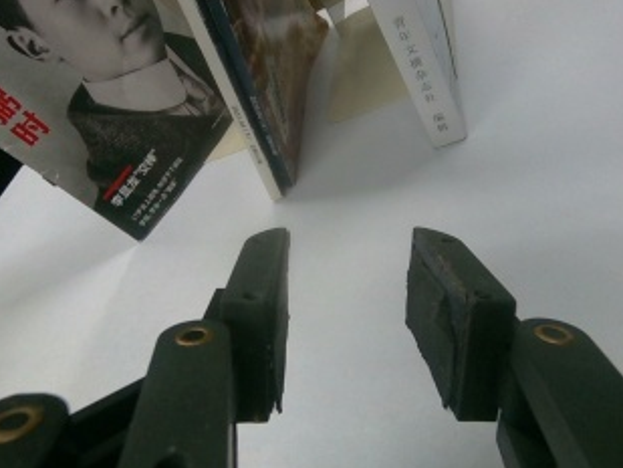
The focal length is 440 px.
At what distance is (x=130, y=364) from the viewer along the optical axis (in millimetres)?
243

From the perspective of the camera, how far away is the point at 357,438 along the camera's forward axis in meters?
0.154

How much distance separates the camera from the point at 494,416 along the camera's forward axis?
7.7 centimetres

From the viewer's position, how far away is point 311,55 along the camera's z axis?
1.108ft

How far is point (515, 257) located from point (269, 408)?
12.4cm

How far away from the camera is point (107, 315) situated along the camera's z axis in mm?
283

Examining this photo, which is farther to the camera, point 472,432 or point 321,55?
point 321,55

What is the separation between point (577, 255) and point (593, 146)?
52 millimetres

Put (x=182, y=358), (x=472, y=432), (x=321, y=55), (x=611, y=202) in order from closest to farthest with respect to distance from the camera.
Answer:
(x=182, y=358) → (x=472, y=432) → (x=611, y=202) → (x=321, y=55)

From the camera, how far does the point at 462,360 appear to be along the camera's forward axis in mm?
75

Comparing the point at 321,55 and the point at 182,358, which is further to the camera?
the point at 321,55

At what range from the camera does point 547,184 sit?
0.576 feet

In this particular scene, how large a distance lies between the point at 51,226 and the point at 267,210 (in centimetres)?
28.8

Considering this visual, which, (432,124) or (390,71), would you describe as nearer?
(432,124)

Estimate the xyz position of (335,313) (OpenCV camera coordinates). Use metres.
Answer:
(0.010, 0.035, 0.191)

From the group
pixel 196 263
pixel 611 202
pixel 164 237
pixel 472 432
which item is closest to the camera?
pixel 472 432

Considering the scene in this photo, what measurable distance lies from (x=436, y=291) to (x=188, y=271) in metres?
0.207

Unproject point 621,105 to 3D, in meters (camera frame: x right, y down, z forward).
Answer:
(0.127, -0.053, 0.179)

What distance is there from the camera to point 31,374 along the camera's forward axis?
28.9cm

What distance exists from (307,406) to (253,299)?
11.4 centimetres

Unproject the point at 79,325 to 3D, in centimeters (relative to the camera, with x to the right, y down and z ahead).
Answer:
(-15.6, 6.2, 29.4)

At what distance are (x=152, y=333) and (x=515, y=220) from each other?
0.646 feet

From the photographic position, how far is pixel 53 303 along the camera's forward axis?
332mm
